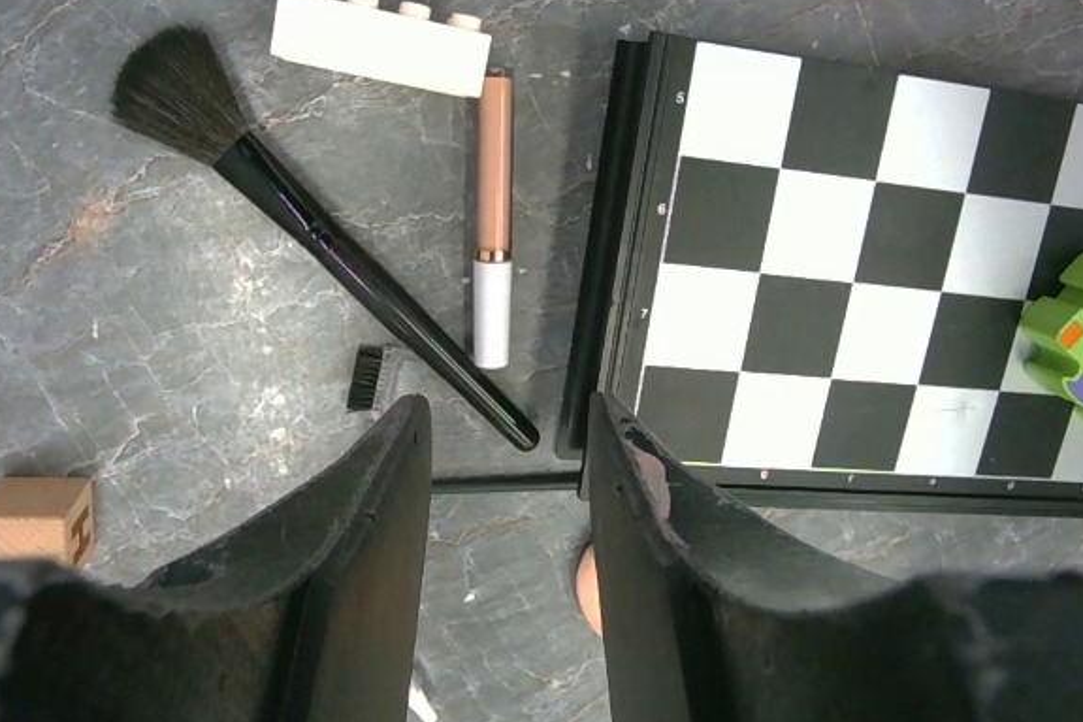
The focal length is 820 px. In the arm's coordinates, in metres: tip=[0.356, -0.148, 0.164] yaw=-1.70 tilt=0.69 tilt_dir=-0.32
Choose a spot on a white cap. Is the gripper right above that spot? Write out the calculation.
White cap: pixel (490, 274)
Where the gripper would land: (444, 276)
Error right in the image ≈ 0.016 m
Error up in the image ≈ 0.002 m
Image right, in the arm's axes = (cos(yaw), sin(yaw)) = (cos(-1.70), sin(-1.70)) = (-0.129, -0.992)
Image up, in the arm's axes = (-sin(yaw), cos(yaw)) = (0.992, -0.129)
Move = error right × image right + error up × image up = 0.016 × (-0.129, -0.992) + 0.002 × (0.992, -0.129) = (0.000, -0.016) m
New position = tip + move = (0.356, -0.148) + (0.000, -0.016) = (0.356, -0.164) m
Distance to move = √(0.000² + (-0.016)²) = 0.016 m
Lined up (within 0.02 m)? 0.016 < 0.02, so yes
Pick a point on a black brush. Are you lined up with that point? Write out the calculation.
Black brush: pixel (174, 104)
Where the gripper would land: (444, 276)
Error right in the image ≈ -0.083 m
Error up in the image ≈ 0.060 m
Image right, in the arm's axes = (cos(yaw), sin(yaw)) = (cos(-1.70), sin(-1.70)) = (-0.129, -0.992)
Image up, in the arm's axes = (-sin(yaw), cos(yaw)) = (0.992, -0.129)
Move = error right × image right + error up × image up = -0.083 × (-0.129, -0.992) + 0.060 × (0.992, -0.129) = (0.070, 0.075) m
New position = tip + move = (0.356, -0.148) + (0.070, 0.075) = (0.426, -0.073) m
Distance to move = √(0.070² + 0.075²) = 0.103 m
Lined up (within 0.02 m)? 0.103 ≥ 0.02, so no
